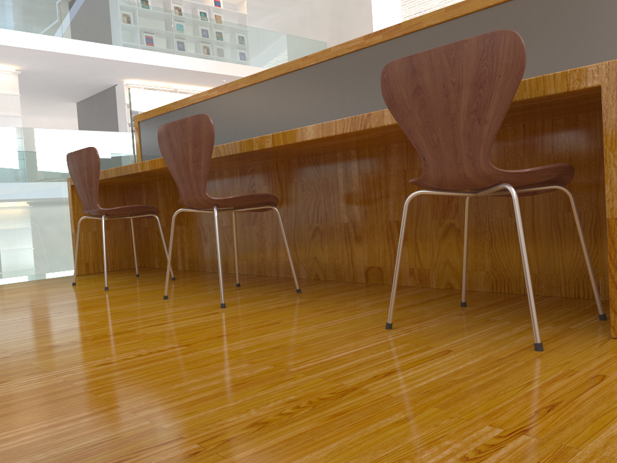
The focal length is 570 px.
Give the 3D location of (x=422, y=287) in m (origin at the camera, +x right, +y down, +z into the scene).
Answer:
(0.44, 0.21, 2.19)

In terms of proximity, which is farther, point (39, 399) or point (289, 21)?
point (289, 21)

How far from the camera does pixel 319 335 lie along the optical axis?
4.87ft

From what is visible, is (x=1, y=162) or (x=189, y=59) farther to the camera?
(x=189, y=59)

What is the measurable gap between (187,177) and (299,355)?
108 centimetres

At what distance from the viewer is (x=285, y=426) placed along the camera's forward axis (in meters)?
0.88

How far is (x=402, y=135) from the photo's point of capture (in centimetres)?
195

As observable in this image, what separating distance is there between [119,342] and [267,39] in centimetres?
1017

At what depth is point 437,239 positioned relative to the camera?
2127 millimetres

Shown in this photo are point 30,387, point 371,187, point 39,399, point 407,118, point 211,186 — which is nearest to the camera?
point 39,399

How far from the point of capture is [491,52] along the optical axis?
124 cm

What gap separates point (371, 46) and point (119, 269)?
2257 mm

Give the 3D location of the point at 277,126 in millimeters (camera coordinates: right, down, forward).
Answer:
(-150, -513, 2813)

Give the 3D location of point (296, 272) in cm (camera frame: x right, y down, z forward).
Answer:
(-6, 19, 272)

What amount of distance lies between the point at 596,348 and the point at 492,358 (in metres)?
0.23

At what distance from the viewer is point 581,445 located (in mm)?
751

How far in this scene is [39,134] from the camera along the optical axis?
26.6 feet

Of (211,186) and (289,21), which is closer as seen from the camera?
(211,186)

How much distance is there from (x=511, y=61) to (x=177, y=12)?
9396 mm

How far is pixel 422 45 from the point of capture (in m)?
2.17

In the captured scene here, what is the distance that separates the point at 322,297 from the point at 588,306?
88 centimetres

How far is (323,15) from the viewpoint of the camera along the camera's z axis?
474 inches

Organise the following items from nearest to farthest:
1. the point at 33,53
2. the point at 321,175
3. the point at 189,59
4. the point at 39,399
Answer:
the point at 39,399
the point at 321,175
the point at 33,53
the point at 189,59
